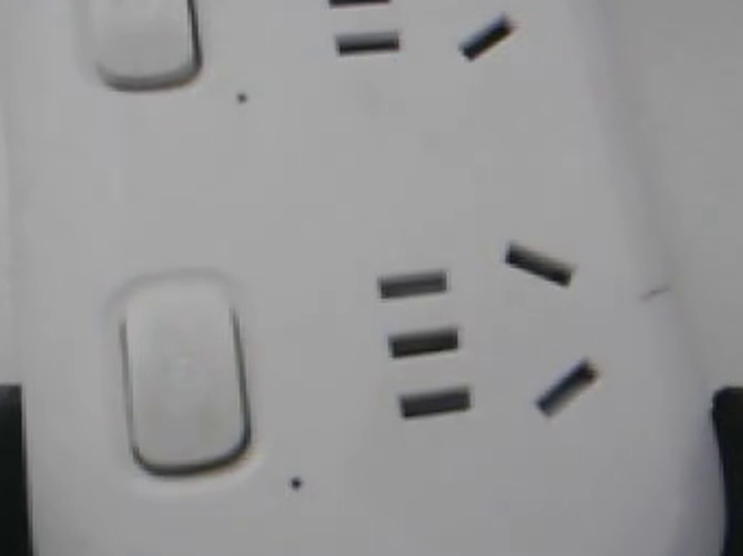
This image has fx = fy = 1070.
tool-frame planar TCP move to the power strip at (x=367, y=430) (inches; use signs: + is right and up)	(-0.1, 0.7)
